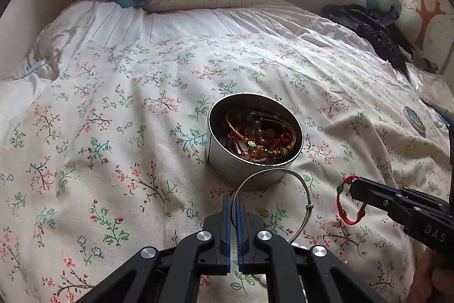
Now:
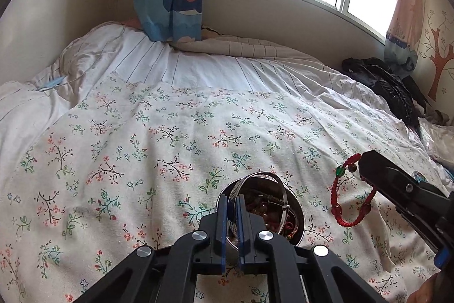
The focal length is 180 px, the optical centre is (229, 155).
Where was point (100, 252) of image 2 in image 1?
[95, 202]
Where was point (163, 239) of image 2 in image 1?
[158, 169]
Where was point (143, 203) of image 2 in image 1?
[134, 142]
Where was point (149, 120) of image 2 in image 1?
[131, 72]
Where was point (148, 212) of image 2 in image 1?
[140, 149]
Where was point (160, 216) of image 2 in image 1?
[152, 148]
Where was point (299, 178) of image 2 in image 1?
[289, 101]
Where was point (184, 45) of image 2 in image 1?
[157, 5]
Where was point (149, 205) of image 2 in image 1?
[141, 142]
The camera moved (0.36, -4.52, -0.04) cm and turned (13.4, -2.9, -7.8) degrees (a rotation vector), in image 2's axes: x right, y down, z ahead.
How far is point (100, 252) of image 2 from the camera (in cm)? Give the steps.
Same point in image 1: (95, 202)
Lens distortion: too large to triangulate
Depth ≈ 13.8 cm
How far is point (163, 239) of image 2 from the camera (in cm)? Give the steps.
Same point in image 1: (158, 169)
Lens distortion: too large to triangulate
Depth ≈ 16.8 cm
